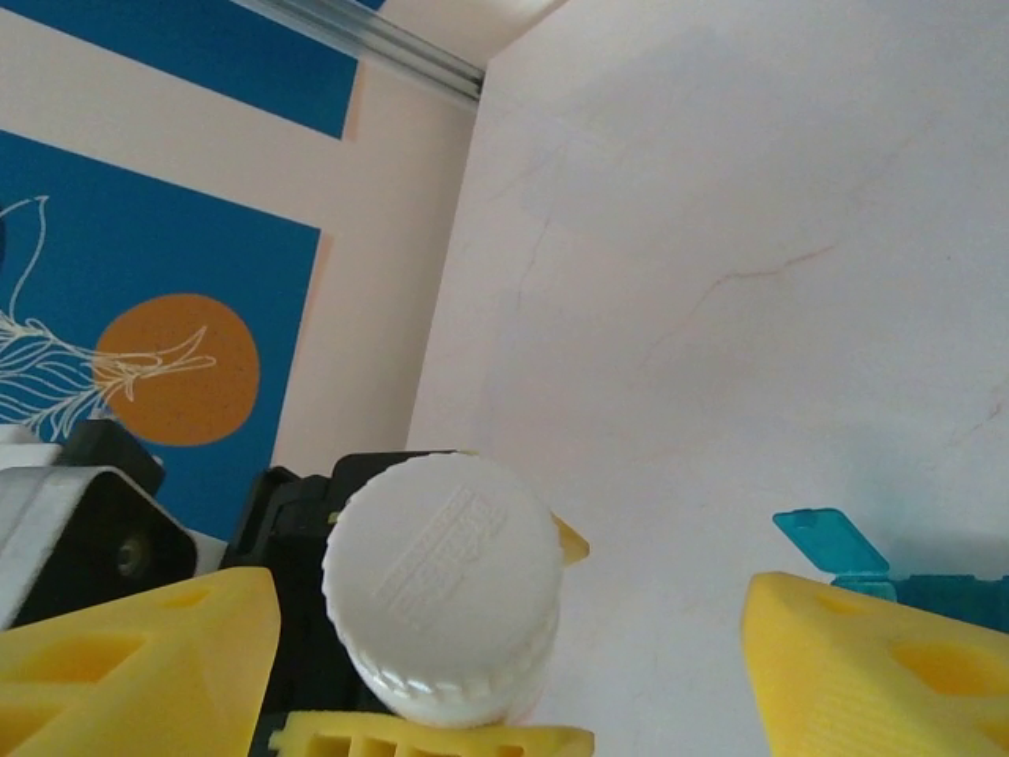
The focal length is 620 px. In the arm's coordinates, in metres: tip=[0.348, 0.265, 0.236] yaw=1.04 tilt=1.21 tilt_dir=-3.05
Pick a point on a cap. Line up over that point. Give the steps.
Cap: at (443, 560)
Where the gripper would land: (542, 601)
Error right in the image ≈ -0.012 m
Error up in the image ≈ 0.007 m
Image right, in the arm's axes = (cos(yaw), sin(yaw)) = (cos(1.04), sin(1.04)) = (0.506, 0.862)
Image up, in the arm's axes = (-sin(yaw), cos(yaw)) = (-0.862, 0.506)
Move = error right · image right + error up · image up = -0.012 · (0.506, 0.862) + 0.007 · (-0.862, 0.506) = (-0.012, -0.007) m
New position = tip + move = (0.348, 0.265) + (-0.012, -0.007) = (0.336, 0.258) m
Distance to move = √((-0.012)² + (-0.007)²) = 0.014 m
Lined up already (within 0.02 m)? 0.014 < 0.02, so yes
